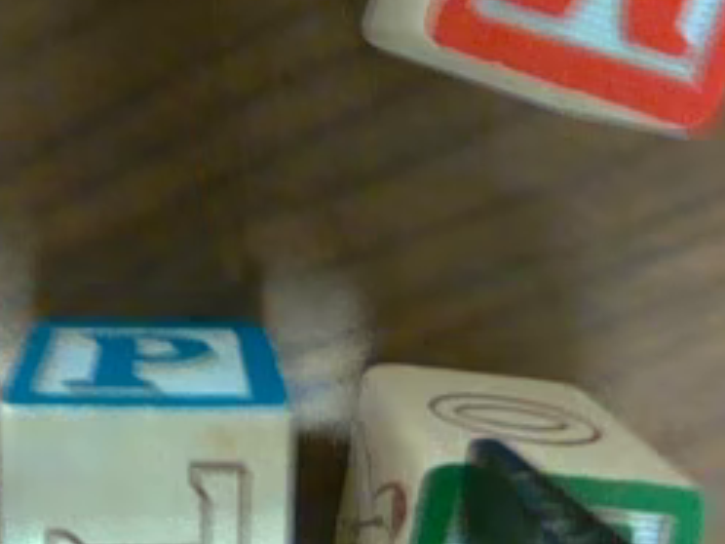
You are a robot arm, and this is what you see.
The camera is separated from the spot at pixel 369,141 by 123 millimeters.
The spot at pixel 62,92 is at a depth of 113 millimeters.
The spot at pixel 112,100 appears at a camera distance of 115 millimeters.
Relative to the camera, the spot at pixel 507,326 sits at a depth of 132 millimeters.
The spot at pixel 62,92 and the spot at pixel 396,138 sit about 43 millimeters from each other.
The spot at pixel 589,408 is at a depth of 124 millimeters.
